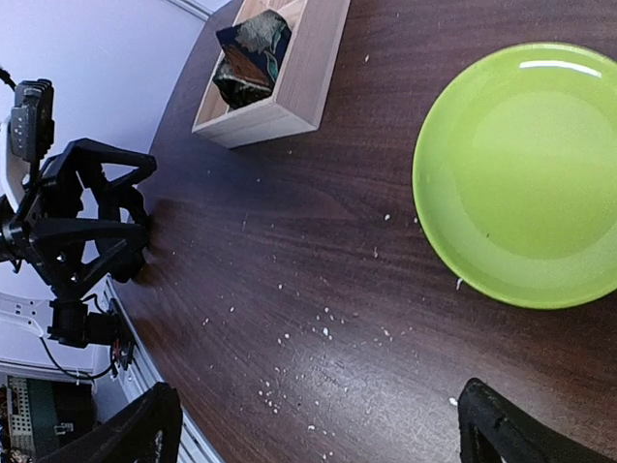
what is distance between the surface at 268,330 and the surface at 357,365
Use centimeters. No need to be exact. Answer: My estimate is 9 cm.
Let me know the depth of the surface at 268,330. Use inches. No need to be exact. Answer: Somewhere near 11 in.
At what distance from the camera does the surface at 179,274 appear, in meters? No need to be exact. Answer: Looks like 0.41 m.
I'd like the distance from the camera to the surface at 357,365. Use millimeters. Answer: 203 mm or so.
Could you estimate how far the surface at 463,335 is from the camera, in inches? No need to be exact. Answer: Somewhere near 6 in.
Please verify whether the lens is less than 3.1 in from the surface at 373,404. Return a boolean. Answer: false
